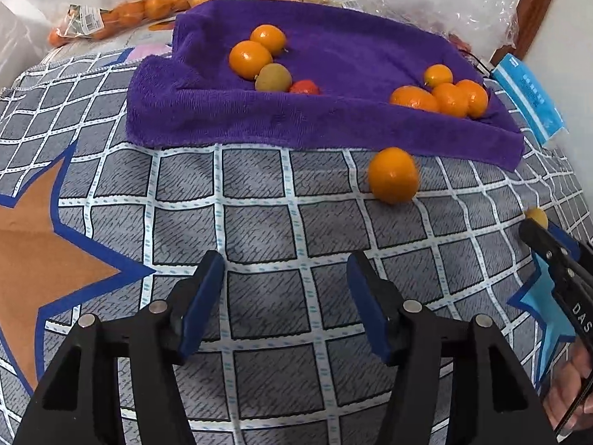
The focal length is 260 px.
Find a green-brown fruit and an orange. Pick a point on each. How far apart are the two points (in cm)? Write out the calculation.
Green-brown fruit: at (275, 77), depth ≈ 17.2 cm
Orange: at (392, 170), depth ≈ 13.8 cm
Difference across the image ≈ 9.7 cm
Depth difference = 17.2 - 13.8 = 3.4 cm
Total distance = √(difference across the image² + depth difference²) = √(9.7² + 3.4²) = 10.3 cm
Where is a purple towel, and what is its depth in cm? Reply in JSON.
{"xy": [186, 98], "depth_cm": 13.2}
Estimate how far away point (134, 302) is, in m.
0.100
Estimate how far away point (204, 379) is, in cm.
8.6
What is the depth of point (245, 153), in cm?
15.8
